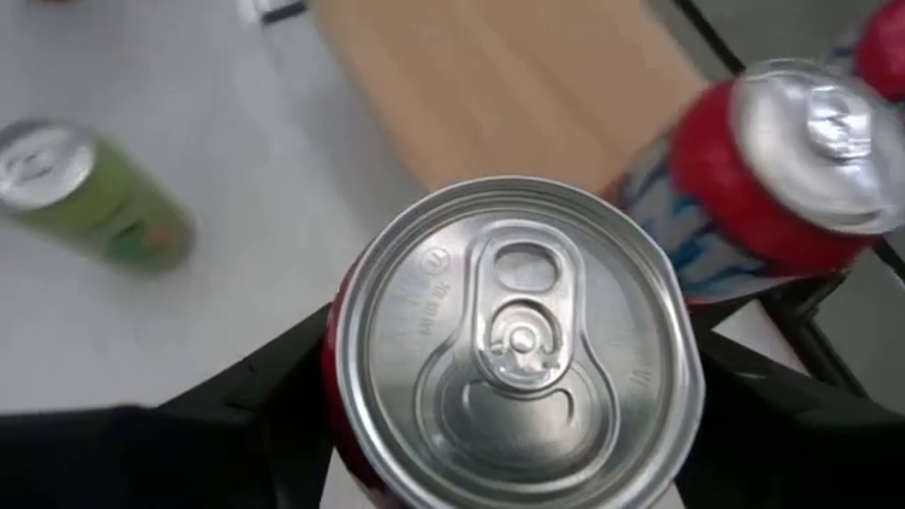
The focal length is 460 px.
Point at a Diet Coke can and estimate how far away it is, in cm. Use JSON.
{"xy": [514, 375], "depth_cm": 6.8}
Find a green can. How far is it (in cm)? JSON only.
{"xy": [77, 191], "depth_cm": 24.4}
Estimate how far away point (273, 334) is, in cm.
35.1
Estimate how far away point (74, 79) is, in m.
0.392
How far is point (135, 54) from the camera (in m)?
0.408
